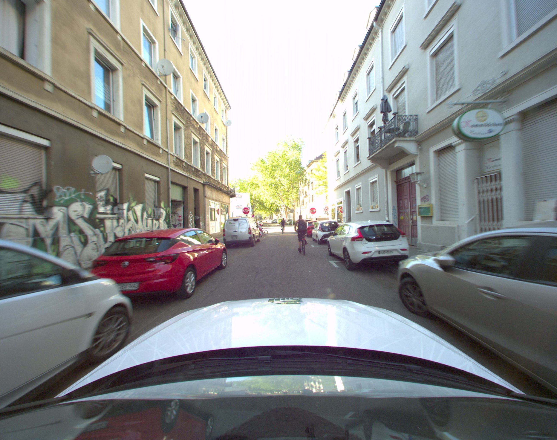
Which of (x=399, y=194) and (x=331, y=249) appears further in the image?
(x=399, y=194)

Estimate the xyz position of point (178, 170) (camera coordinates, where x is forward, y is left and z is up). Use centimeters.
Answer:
(1236, 618, 282)

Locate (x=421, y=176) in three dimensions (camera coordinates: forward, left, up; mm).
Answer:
(8105, -5405, 1620)

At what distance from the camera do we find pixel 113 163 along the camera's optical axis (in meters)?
6.91

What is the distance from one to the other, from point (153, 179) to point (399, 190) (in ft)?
40.5

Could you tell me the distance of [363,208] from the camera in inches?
576

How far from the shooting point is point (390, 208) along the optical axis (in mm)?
10968

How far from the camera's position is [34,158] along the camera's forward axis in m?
5.42

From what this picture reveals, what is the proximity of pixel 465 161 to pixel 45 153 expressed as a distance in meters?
12.2

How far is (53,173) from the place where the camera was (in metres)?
5.73

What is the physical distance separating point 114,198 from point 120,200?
0.26 metres

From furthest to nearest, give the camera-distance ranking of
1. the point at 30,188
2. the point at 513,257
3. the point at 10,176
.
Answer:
the point at 30,188
the point at 10,176
the point at 513,257

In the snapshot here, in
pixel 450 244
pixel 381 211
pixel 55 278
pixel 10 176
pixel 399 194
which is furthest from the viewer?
pixel 381 211

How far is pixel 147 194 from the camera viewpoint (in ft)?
32.6

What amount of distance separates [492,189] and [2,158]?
12595 millimetres

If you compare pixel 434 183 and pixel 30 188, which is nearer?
pixel 30 188

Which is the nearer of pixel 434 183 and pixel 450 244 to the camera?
pixel 450 244

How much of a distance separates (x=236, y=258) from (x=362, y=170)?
10.4 metres

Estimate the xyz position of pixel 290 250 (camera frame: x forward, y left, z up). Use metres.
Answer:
(10.58, -0.40, -1.57)

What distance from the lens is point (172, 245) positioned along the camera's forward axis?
4.21 metres

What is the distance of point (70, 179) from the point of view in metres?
6.16

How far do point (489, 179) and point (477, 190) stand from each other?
0.44 metres

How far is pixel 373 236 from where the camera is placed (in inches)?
227
